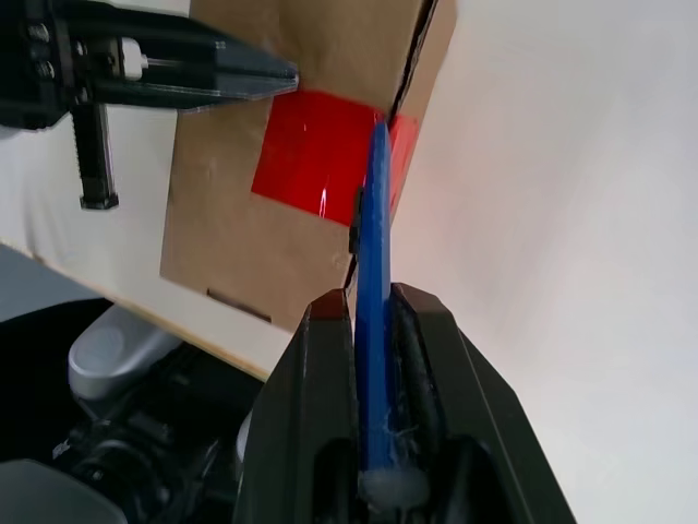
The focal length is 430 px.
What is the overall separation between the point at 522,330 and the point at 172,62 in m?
0.191

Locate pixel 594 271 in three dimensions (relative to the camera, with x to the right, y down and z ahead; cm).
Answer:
(11.7, 0.5, 19.6)

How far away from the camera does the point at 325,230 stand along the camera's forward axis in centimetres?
15.5

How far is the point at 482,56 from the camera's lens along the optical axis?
0.615ft

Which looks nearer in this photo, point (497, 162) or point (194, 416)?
point (497, 162)

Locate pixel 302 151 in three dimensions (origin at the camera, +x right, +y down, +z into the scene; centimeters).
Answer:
(-1.3, -3.8, 15.0)

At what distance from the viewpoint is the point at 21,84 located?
4.83 inches

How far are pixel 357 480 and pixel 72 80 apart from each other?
5.40 inches

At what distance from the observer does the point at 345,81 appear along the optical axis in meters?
0.141

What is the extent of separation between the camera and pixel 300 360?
0.217 feet

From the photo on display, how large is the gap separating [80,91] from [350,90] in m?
0.084

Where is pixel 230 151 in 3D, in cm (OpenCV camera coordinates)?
(-4.1, -4.1, 15.9)

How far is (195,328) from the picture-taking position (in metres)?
0.286

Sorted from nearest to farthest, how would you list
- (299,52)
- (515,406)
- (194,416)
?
(515,406) → (299,52) → (194,416)

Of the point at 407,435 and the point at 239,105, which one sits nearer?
the point at 407,435

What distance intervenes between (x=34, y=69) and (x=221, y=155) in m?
0.060

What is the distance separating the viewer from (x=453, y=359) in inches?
2.64

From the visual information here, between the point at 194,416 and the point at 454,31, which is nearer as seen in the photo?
the point at 454,31

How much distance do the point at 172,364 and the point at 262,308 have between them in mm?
335

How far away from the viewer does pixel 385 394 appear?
67 mm

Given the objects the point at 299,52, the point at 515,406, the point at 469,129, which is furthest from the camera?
the point at 469,129

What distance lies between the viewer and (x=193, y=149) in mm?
164

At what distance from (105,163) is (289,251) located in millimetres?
74
